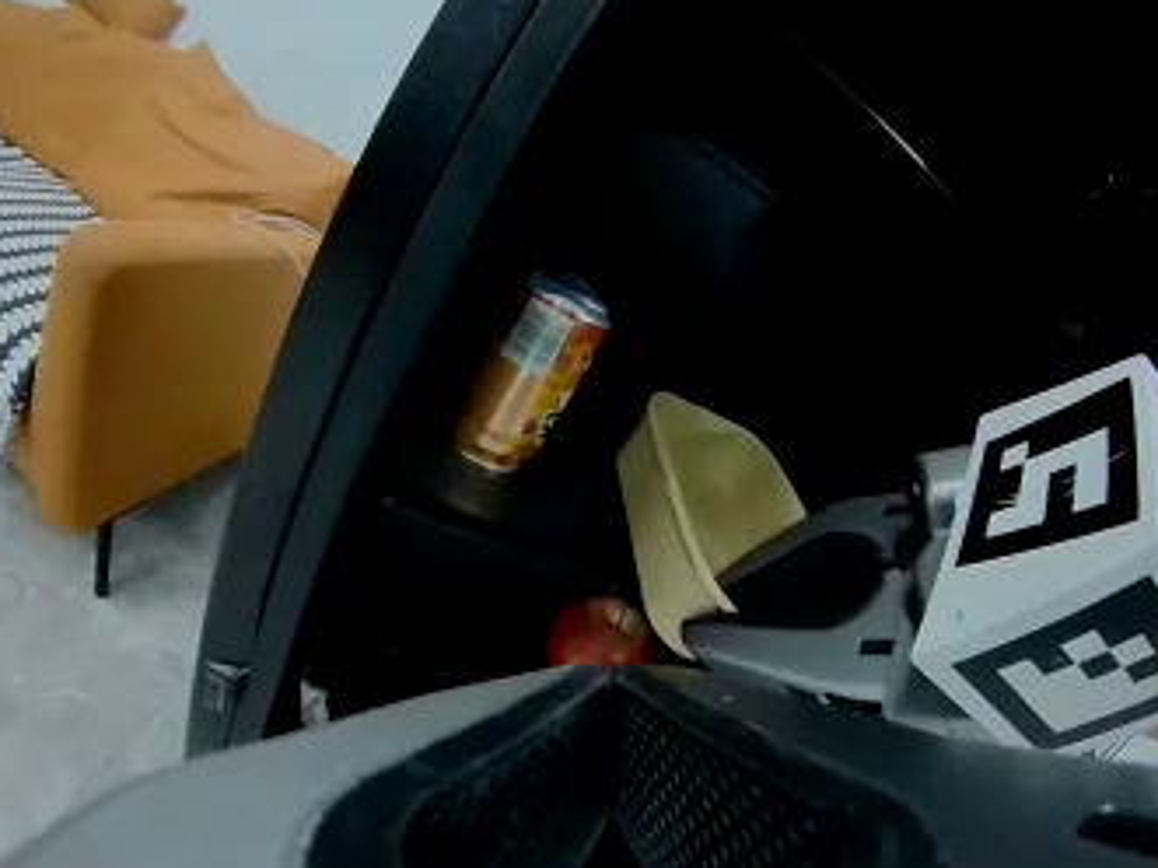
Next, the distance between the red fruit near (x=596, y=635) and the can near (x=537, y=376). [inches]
about 7.6 in
